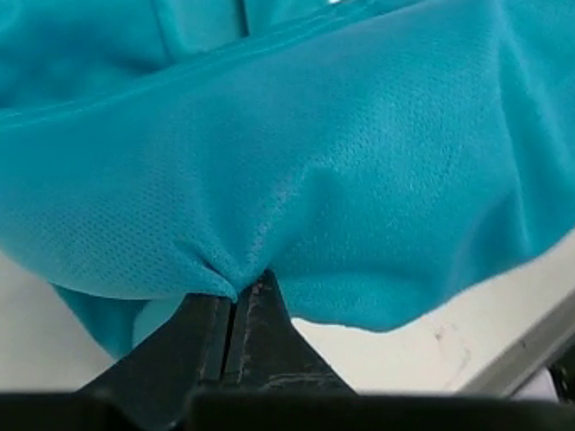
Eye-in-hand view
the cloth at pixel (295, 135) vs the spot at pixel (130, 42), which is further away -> The spot at pixel (130, 42).
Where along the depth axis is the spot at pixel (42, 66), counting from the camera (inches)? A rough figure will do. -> ~10 in.
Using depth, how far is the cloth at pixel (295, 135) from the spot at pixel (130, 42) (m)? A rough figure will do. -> ~0.15 m.
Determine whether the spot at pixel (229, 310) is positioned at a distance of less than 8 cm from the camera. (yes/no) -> No.
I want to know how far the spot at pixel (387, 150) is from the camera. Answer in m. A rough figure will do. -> ~0.15 m.
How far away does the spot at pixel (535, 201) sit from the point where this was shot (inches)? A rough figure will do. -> ~7 in.
